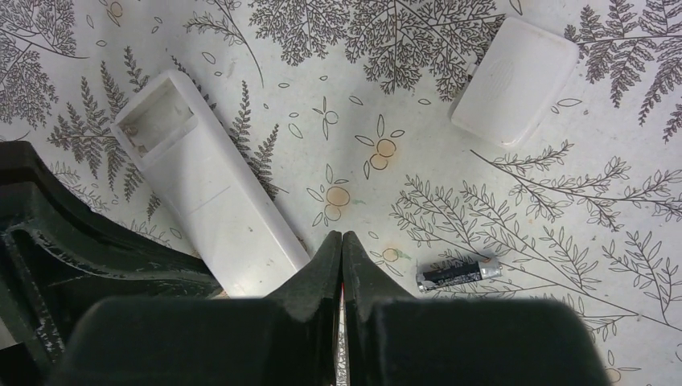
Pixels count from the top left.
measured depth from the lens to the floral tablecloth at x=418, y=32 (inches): 6.1
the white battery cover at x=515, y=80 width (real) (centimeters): 3.6
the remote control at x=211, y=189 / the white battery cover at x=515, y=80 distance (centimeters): 15.4
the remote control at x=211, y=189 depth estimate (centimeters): 18.2
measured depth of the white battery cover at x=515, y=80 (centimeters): 14.9
